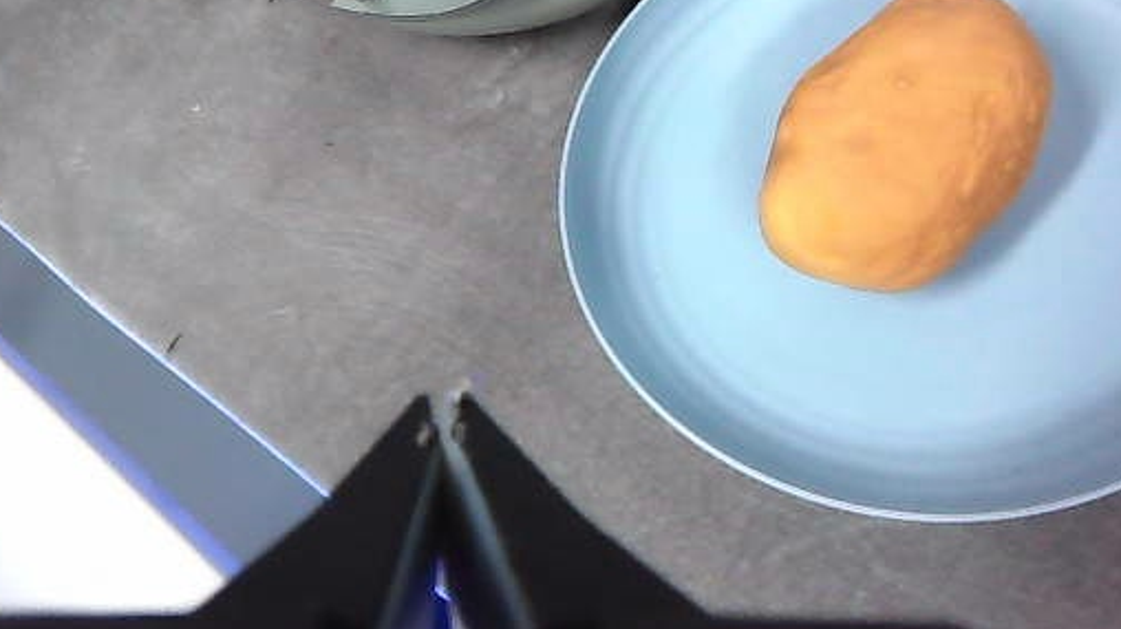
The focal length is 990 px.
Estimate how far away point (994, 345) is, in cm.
27.7
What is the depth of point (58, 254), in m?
0.44
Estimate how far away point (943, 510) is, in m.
0.25
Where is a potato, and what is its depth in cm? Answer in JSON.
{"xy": [908, 133], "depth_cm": 25.4}
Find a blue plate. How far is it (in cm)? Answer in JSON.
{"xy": [963, 398], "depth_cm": 27.5}
